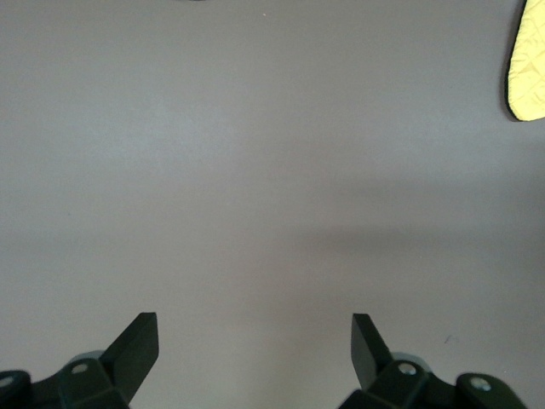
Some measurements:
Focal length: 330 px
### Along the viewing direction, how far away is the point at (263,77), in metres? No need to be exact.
0.56

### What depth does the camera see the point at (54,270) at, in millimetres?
611

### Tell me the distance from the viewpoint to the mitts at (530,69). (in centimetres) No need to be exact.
55

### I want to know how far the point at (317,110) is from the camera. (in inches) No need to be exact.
22

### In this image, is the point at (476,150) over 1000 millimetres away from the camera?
no

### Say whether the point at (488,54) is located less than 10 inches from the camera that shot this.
no

